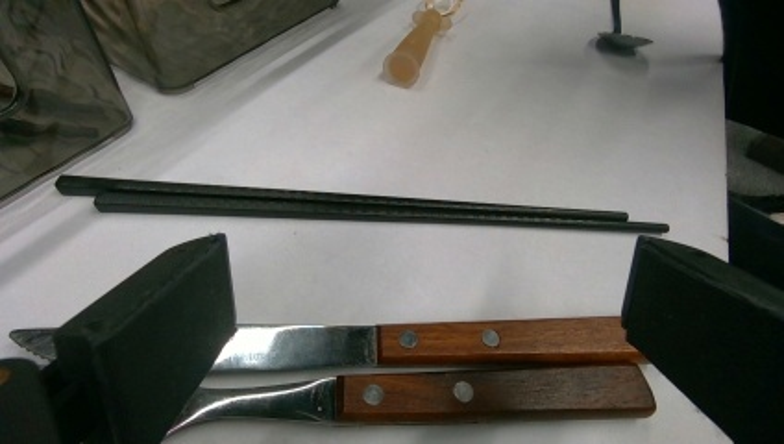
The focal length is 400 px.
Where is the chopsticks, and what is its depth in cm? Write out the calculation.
Location: (359, 206)
Endpoints: (59, 191), (666, 231)
Span in the image = √((666 − 59)² + (231 − 191)²) = 608 px
Real span ≈ 25.6 cm
Depth = focal length × real span / span in the image = 400 × 25.6 / 608 = 16.8 cm
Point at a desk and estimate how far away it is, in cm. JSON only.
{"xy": [518, 121], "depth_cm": 22.3}
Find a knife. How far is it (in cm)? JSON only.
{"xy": [416, 341], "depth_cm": 12.6}
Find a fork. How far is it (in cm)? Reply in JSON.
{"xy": [416, 393], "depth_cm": 11.6}
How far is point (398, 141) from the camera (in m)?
0.20
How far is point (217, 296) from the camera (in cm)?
7.9
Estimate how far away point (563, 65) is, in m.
0.27
